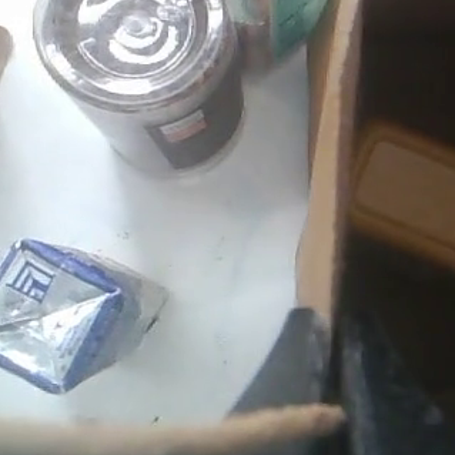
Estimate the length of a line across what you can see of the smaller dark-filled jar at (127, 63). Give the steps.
Physical size ≈ 6.8 cm
Opposite edges: (61, 85), (233, 29)
Size in the image = √((233 - 61)² + (85 - 29)²) = 181 px
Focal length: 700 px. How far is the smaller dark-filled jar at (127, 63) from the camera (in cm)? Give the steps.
Distance = focal length · physical size / size in the image = 700 · 6.8 / 181 = 26.3 cm
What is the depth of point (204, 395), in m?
0.35
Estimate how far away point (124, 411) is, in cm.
34.9
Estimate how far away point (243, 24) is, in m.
0.32
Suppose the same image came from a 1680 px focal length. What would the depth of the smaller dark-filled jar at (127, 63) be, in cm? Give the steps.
Distance = focal length · physical size / size in the image = 1680 · 6.8 / 181 = 63.1 cm
